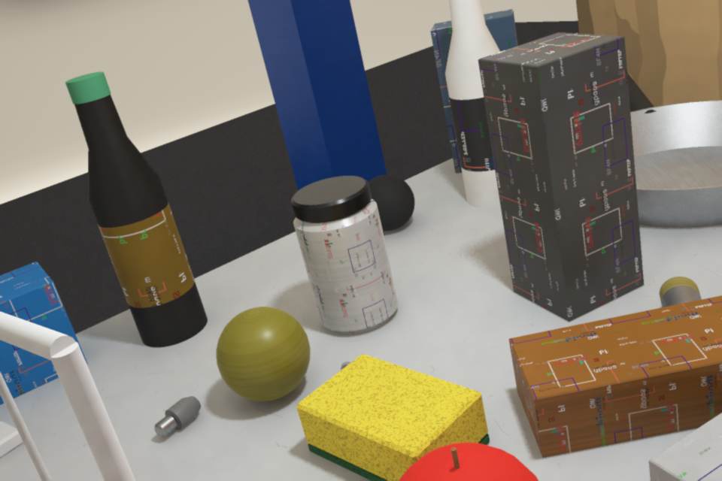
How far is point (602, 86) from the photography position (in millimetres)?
517

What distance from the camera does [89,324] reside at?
281.3cm

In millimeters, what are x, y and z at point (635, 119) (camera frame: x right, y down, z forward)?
(293, -130, 825)

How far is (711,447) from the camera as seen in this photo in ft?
1.25

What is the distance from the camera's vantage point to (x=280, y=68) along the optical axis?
2712mm

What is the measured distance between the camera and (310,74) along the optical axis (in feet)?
8.47

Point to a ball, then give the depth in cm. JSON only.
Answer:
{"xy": [392, 201], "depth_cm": 75.7}

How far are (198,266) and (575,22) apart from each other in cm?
406.6

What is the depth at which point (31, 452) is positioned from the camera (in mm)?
284

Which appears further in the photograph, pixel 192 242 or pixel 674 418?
pixel 192 242

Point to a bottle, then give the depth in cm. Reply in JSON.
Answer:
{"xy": [136, 222], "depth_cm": 62.1}

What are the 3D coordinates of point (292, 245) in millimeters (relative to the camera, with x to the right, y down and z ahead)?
(-72, 5, 812)

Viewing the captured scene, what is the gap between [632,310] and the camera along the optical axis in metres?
0.56

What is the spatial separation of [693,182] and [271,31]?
213.9 cm

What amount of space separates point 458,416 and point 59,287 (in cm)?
307.2

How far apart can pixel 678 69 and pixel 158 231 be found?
685 millimetres

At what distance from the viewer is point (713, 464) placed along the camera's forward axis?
0.37 metres

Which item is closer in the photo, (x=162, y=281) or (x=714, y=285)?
(x=714, y=285)

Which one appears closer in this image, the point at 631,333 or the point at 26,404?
the point at 631,333
